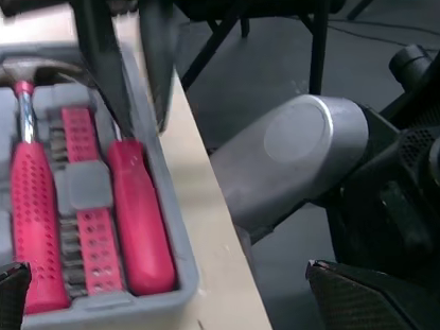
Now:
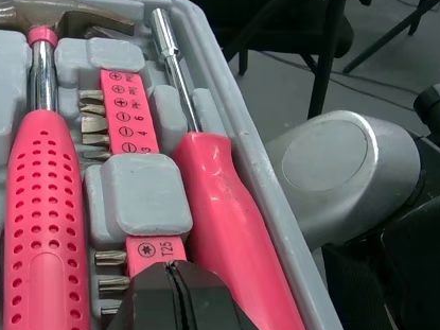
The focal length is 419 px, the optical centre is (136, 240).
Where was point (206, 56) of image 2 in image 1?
[140, 87]
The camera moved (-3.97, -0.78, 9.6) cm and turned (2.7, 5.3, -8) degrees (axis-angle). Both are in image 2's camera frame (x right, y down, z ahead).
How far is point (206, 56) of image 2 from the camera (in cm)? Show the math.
Match in image 1: (140, 87)
Lens distortion: small
With the camera's turn undone = (140, 87) rotated by (-2.7, -5.3, 8) degrees = (121, 108)
Parallax in x = 121 - 206 = -85 px
Pixels from centre = 121 - 136 = -15 px
Depth = (focal length * move right - pixels from centre * move ahead) / parallax = (419 * (-3.97) - (-15) * 9.6) / (-85) = (-1663.43 - (-144)) / (-85) = -1519.43 / (-85) = 17.9 cm
